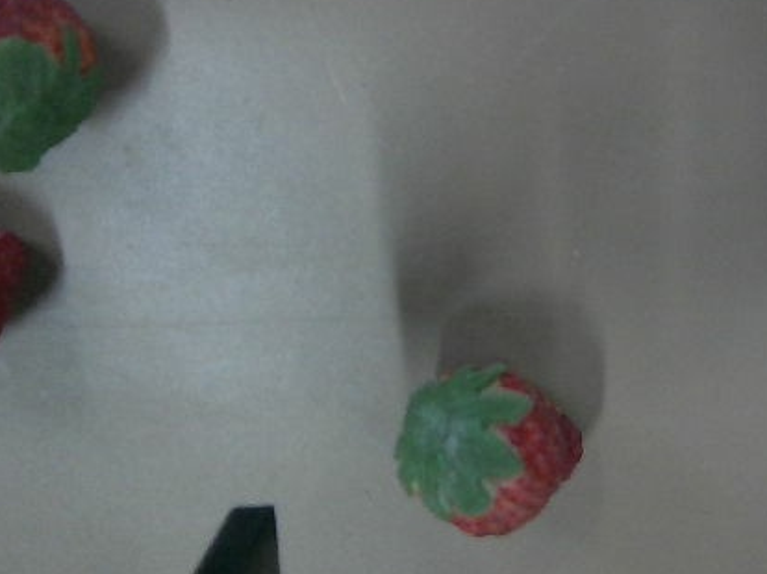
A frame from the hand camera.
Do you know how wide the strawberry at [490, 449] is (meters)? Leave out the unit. 0.031
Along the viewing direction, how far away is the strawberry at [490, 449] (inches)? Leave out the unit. 6.0
